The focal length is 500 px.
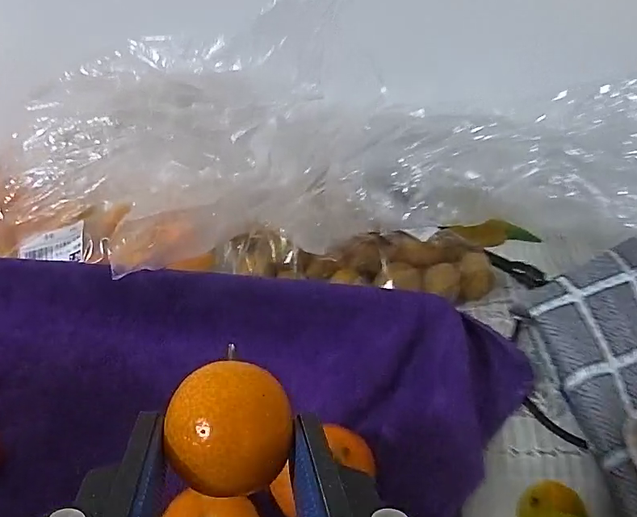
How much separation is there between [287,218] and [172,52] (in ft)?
0.40

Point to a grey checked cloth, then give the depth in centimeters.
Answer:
[599, 350], 21.2 centimeters

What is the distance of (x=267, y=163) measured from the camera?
274mm

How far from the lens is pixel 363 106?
25.5cm

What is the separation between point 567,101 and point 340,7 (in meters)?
0.13

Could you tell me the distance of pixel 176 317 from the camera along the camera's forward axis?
0.854 ft

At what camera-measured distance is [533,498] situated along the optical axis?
0.20m

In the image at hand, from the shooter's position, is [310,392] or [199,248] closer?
[310,392]

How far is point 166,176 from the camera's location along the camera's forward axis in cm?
28.7

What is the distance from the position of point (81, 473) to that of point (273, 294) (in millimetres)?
129

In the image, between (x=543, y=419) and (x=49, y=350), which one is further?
(x=49, y=350)

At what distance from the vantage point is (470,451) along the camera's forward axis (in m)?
0.18

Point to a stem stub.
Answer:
(232,352)

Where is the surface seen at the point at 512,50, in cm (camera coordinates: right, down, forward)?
(13.3, -13.8, 29.3)

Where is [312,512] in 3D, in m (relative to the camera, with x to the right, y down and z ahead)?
(0.000, 0.046, 0.082)

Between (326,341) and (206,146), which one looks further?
(206,146)

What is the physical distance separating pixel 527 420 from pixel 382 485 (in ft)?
0.30

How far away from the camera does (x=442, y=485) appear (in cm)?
17.2

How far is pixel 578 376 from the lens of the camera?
0.678ft
